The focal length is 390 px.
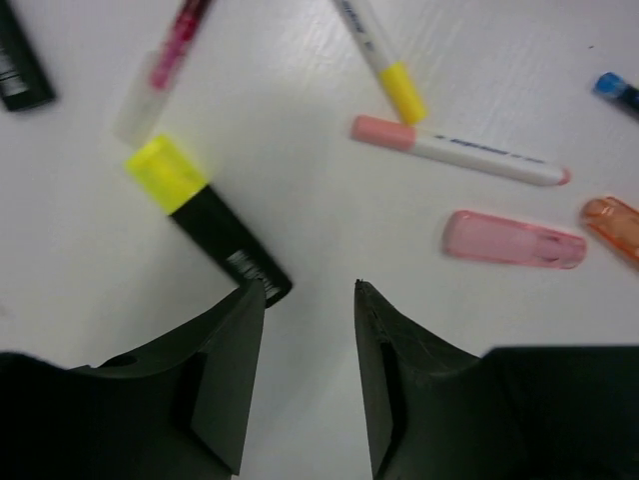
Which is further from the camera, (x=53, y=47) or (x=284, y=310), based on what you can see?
(x=284, y=310)

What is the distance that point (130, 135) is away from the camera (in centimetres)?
19.3

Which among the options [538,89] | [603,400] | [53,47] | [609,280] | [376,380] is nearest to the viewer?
[603,400]

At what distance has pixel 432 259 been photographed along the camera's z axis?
22.9 cm

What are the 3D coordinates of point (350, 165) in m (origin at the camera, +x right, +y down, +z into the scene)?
(0.015, -0.040, 0.207)

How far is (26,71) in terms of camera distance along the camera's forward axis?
173 millimetres

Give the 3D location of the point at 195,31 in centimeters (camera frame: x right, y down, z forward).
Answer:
(-6.0, -9.7, 18.1)

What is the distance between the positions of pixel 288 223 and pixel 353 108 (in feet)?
0.227

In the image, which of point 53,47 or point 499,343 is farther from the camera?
point 499,343

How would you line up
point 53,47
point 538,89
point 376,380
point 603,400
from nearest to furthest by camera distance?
point 603,400
point 376,380
point 53,47
point 538,89

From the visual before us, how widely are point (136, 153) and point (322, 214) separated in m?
0.100

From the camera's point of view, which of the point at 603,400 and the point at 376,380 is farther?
the point at 376,380

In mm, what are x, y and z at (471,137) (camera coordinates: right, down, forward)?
(80, -55, 209)

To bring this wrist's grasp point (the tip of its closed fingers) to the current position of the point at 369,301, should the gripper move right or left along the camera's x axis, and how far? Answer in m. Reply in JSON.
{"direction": "right", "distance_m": 0.020}

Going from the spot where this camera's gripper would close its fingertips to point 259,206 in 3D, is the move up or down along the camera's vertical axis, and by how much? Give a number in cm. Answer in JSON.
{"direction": "up", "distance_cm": 3.7}

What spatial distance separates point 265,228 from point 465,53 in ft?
0.448

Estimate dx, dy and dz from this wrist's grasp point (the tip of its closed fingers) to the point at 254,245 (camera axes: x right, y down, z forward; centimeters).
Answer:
(-3.0, -1.6, 5.7)

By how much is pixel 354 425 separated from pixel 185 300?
140 mm

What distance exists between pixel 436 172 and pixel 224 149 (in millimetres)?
114

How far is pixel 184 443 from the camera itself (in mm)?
69

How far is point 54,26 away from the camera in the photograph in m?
0.176

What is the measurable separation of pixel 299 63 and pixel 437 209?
0.350ft

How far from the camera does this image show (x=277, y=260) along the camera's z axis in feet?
0.723

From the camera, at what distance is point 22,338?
221 mm

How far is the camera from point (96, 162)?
19.5cm

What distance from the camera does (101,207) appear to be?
0.202m

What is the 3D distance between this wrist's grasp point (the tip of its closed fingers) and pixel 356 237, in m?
0.078
